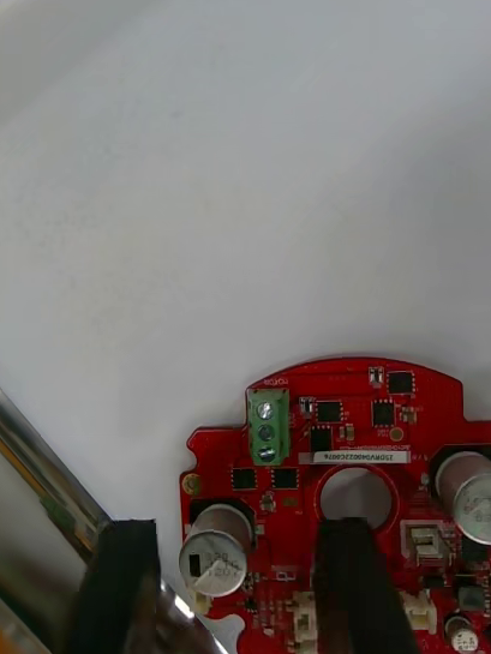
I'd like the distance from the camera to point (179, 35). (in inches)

Roughly 4.3 in.

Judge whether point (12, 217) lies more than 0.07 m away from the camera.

Yes.

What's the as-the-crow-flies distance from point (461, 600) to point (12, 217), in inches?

Roughly 5.8 in.

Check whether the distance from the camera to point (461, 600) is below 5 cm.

No.

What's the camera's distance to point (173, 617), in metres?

Roughly 0.131 m.

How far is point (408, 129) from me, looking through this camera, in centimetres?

Roughly 11.4 cm.

